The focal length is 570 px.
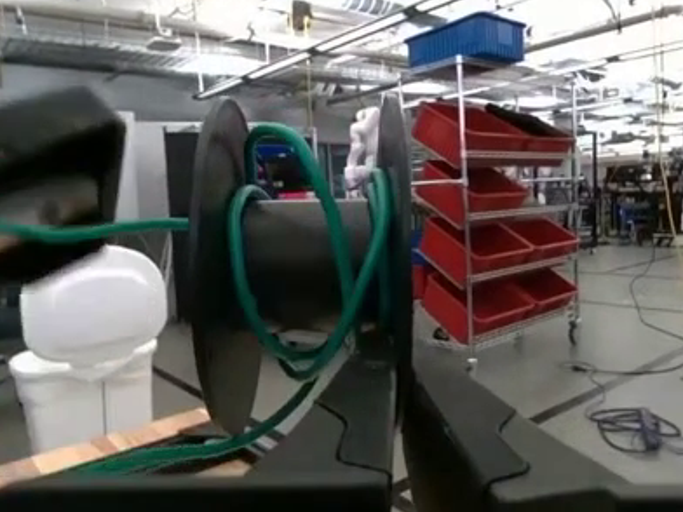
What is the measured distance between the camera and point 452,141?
118.70 inches

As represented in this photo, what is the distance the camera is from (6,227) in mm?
136

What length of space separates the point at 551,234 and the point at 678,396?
1244 millimetres

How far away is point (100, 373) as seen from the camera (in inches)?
70.50

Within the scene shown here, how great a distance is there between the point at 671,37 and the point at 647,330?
2.811 m

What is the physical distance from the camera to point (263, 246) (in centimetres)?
11.5

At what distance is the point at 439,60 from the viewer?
3.061 metres

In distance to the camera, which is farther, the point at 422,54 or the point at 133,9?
the point at 133,9

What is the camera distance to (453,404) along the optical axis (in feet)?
0.246

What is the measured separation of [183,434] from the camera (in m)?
0.680

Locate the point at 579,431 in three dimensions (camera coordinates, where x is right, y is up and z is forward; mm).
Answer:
(1033, -761, 2419)

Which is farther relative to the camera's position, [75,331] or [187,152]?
[187,152]

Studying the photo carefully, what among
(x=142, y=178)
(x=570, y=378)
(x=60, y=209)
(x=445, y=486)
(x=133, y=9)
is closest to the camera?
(x=445, y=486)

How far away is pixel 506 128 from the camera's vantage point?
3248mm

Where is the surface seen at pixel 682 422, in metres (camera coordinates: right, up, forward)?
(1.489, -0.728, 2.424)

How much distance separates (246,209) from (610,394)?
121.73 inches

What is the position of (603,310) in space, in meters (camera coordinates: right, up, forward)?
(2.075, -0.436, 4.423)

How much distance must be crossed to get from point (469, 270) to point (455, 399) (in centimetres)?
303.4

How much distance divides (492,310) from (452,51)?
1.438m

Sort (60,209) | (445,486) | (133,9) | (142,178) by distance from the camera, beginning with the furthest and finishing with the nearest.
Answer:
(142,178), (133,9), (60,209), (445,486)

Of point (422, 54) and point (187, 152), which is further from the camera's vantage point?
point (187, 152)

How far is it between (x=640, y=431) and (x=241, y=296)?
2693 mm

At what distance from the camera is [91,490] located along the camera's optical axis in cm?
3.4
